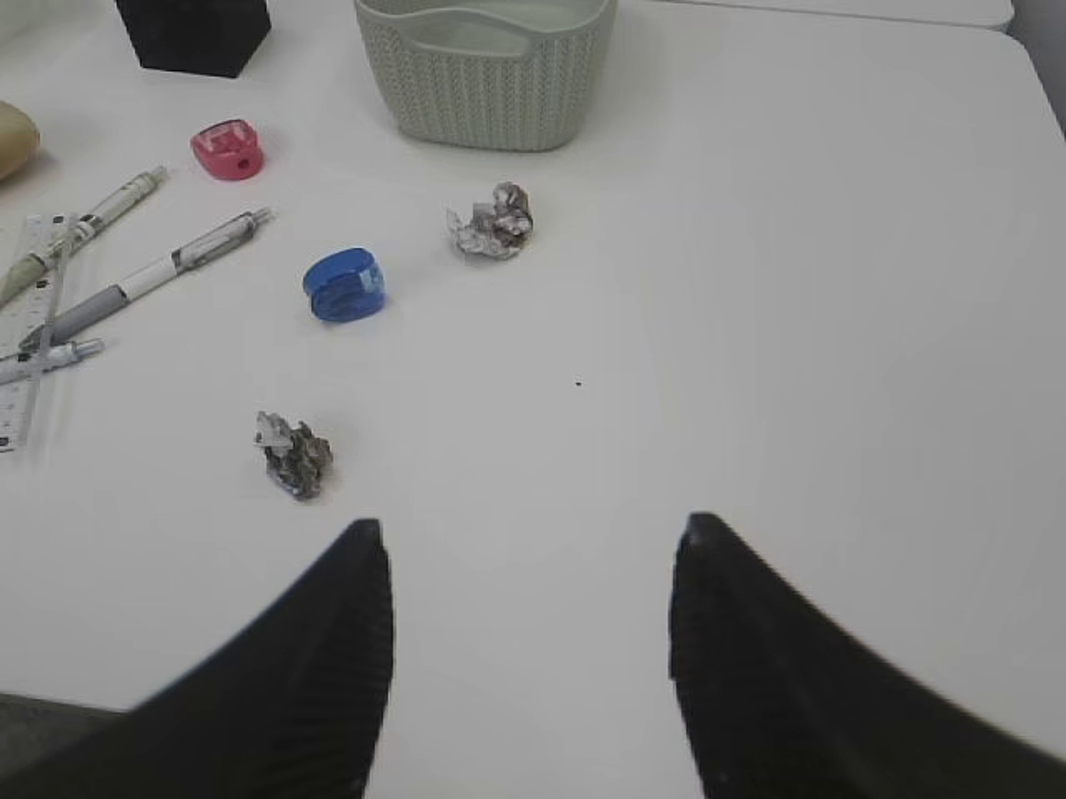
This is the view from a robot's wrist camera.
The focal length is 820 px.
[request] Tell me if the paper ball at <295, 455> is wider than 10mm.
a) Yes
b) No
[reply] a
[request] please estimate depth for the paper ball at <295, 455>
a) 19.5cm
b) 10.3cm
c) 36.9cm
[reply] c
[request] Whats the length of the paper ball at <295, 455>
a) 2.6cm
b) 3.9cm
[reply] b
